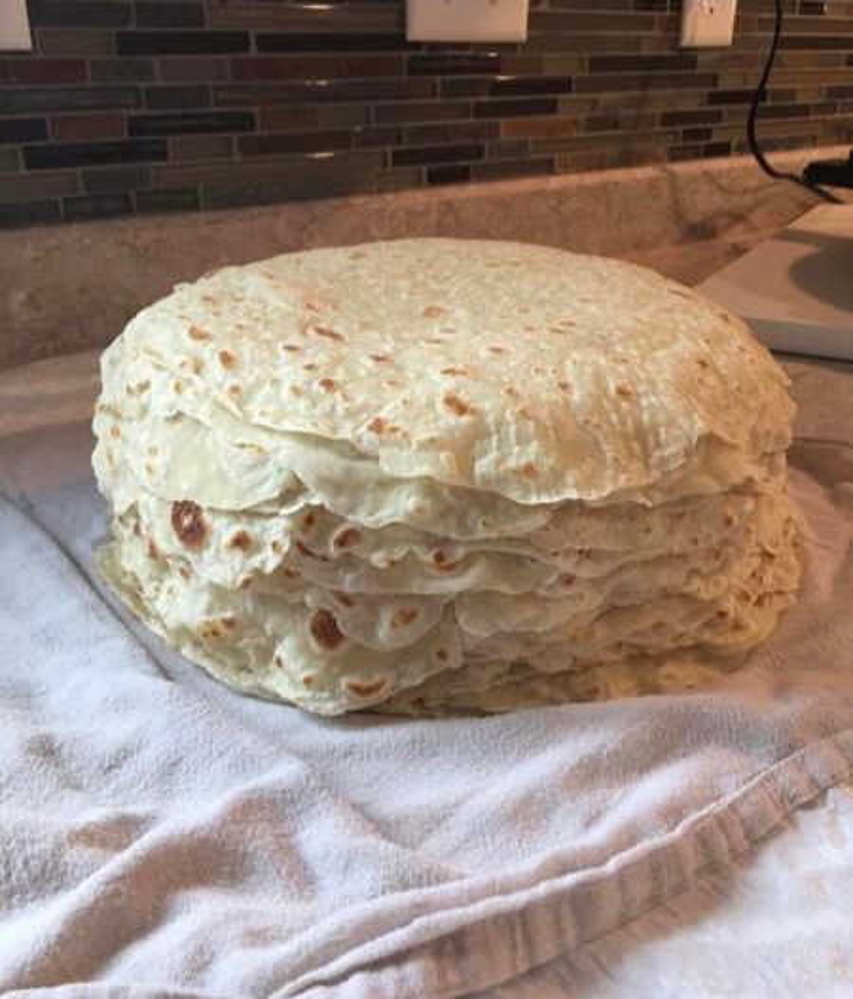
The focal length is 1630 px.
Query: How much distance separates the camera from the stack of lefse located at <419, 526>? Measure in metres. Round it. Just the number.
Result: 0.70
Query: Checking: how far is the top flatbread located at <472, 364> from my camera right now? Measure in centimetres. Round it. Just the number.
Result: 75
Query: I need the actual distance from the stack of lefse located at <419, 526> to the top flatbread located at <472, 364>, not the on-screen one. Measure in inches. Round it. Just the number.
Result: 3
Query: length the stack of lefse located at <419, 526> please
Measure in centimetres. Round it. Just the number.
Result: 32
